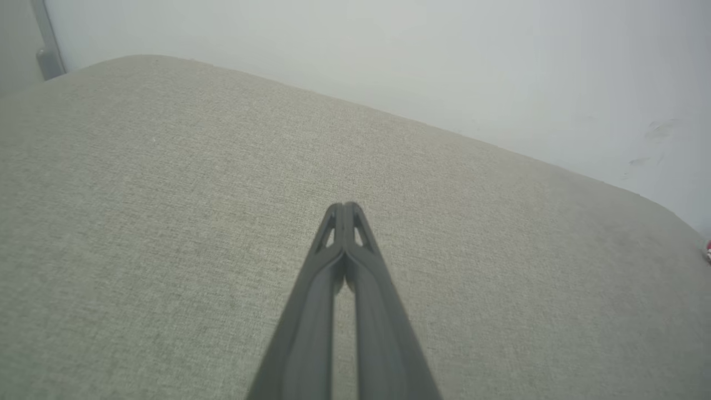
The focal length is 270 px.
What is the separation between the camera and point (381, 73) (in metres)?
0.598

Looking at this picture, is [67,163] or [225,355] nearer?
[225,355]

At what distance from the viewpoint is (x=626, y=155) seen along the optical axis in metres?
0.681

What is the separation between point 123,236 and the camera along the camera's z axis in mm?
176

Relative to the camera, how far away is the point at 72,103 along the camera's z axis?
0.887 ft

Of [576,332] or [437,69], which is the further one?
[437,69]

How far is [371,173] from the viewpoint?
297 millimetres

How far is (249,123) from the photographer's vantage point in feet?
1.018

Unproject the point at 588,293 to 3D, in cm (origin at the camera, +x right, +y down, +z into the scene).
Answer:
(22.0, 9.9, 25.0)

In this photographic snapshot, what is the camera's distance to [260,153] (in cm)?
27.3

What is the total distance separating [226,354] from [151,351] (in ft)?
0.129

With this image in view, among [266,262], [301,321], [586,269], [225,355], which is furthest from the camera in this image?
[586,269]

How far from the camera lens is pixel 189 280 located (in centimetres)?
16.9

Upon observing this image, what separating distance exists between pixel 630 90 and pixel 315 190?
2.519ft

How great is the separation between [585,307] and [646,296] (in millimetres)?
105

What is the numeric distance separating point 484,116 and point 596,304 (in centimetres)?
49.5

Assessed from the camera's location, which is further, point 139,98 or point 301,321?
point 139,98

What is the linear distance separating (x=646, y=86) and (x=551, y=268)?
2.089 feet

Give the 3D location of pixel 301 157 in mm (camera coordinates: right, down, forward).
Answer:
(-57, -34, 284)

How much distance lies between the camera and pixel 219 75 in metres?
0.405

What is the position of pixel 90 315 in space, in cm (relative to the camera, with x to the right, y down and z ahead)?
(-14.8, 7.0, 14.3)

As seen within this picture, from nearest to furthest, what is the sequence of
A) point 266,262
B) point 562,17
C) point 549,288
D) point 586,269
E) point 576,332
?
point 266,262 < point 576,332 < point 549,288 < point 586,269 < point 562,17

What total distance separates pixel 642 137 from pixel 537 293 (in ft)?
2.381
